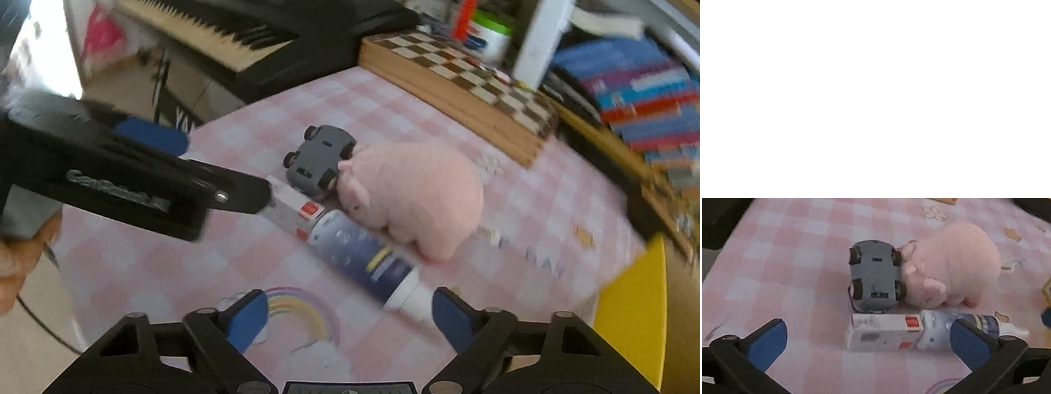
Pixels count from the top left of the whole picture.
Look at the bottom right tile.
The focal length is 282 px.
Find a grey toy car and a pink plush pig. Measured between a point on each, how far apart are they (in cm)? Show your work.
Grey toy car: at (875, 277), depth ≈ 22.2 cm
Pink plush pig: at (951, 264), depth ≈ 22.9 cm
Difference across the image ≈ 6.5 cm
Depth difference = 22.9 - 22.2 = 0.7 cm
Straight-line distance = sqrt(difference across the image^2 + depth difference^2) = sqrt(6.5^2 + 0.7^2) = 6.5 cm
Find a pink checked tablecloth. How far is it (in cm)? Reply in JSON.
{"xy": [802, 230], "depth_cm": 30.8}
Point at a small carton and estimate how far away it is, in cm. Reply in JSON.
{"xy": [885, 332], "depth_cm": 20.3}
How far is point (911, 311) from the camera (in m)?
0.223
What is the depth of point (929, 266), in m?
0.226
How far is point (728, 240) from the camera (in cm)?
27.1
